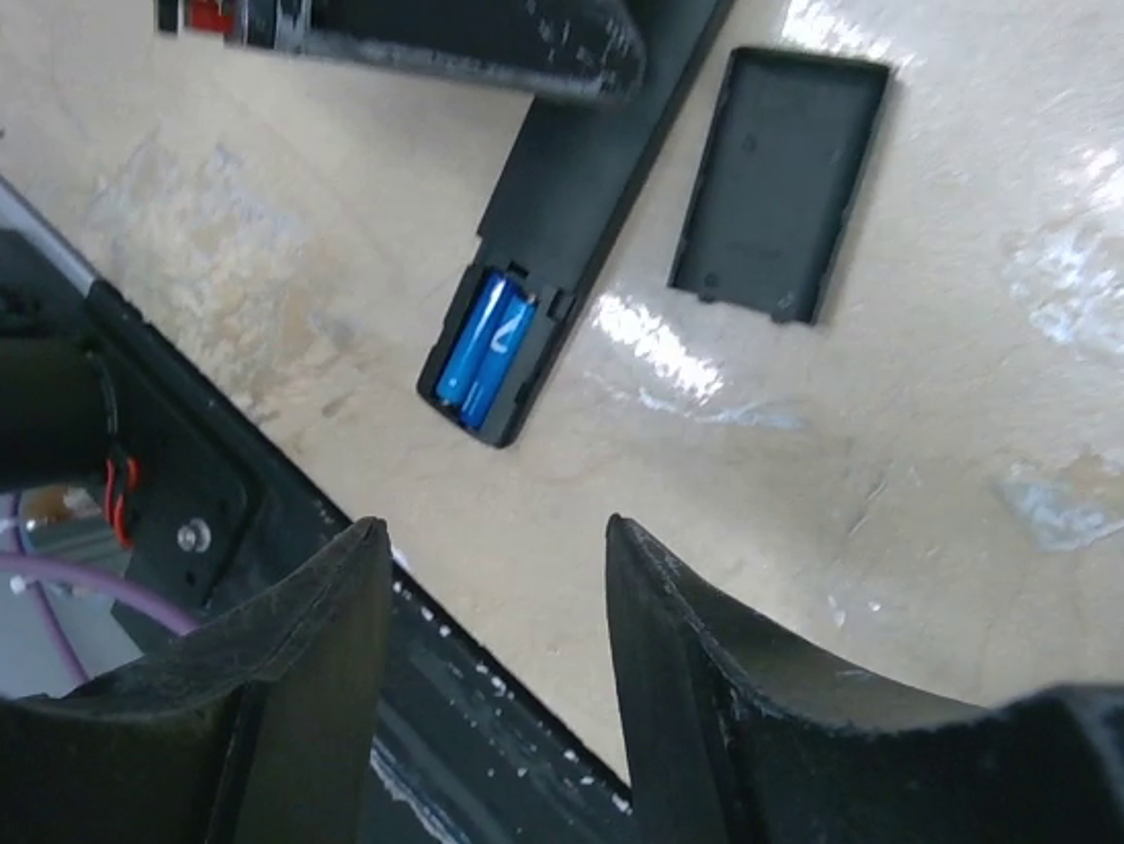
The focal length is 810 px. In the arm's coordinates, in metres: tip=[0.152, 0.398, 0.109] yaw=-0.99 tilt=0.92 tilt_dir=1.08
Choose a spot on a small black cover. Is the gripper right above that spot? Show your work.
Small black cover: pixel (797, 113)
Going straight down, the gripper lands at: (674, 473)
Error right in the image ≈ 0.033 m
Error up in the image ≈ 0.092 m
Image right, in the arm's axes = (cos(yaw), sin(yaw)) = (cos(-0.99), sin(-0.99)) = (0.549, -0.836)
Image up, in the arm's axes = (-sin(yaw), cos(yaw)) = (0.836, 0.549)
Move = error right × image right + error up × image up = 0.033 × (0.549, -0.836) + 0.092 × (0.836, 0.549) = (0.095, 0.023) m
Target = tip + move = (0.152, 0.398) + (0.095, 0.023) = (0.247, 0.421) m
Distance to move = √(0.095² + 0.023²) = 0.098 m
Lined up (within 0.02 m)? 0.098 ≥ 0.02, so no
